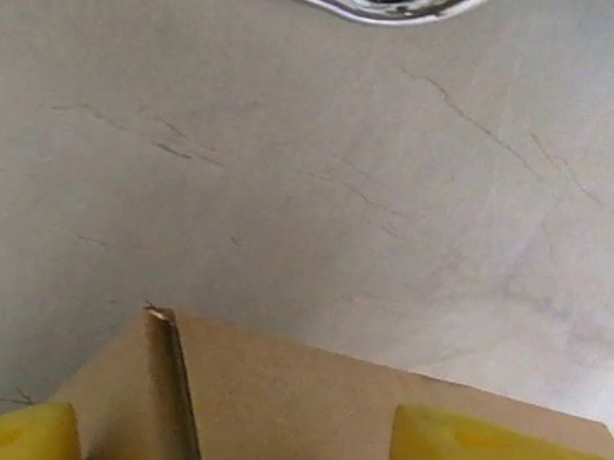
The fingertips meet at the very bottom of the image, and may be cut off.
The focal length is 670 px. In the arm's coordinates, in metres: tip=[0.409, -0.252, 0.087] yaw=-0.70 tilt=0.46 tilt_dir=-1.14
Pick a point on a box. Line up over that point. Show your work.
Box: pixel (237, 443)
Going straight down, the gripper lands at: (236, 439)
Gap right in the picture ≈ -0.001 m
Gap up in the picture ≈ 0.001 m
Picture right, in the arm's axes = (cos(yaw), sin(yaw)) = (cos(-0.70), sin(-0.70)) = (0.765, -0.644)
Picture up, in the arm's axes = (-sin(yaw), cos(yaw)) = (0.644, 0.765)
Move = gap right · picture right + gap up · picture up = -0.001 · (0.765, -0.644) + 0.001 · (0.644, 0.765) = (0.000, 0.001) m
Goal = tip + move = (0.409, -0.252) + (0.000, 0.001) = (0.409, -0.251) m
Length of the move = √(0.000² + 0.001²) = 0.001 m
Lined up already (within 0.02 m)? 0.001 < 0.02, so yes
